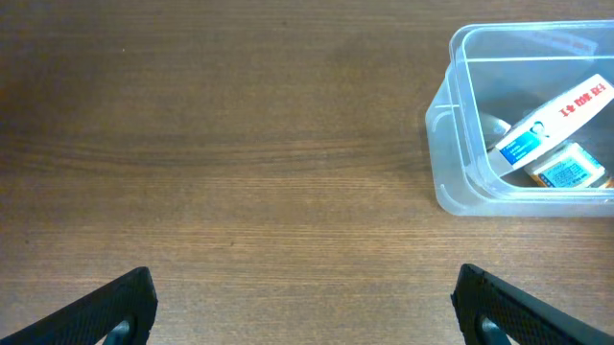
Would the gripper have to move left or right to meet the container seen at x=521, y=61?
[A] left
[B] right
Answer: [B]
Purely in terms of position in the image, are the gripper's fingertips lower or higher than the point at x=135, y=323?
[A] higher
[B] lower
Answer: [A]
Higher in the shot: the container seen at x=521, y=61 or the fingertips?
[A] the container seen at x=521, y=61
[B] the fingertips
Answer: [A]
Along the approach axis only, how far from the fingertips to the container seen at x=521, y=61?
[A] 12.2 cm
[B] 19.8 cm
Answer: [B]
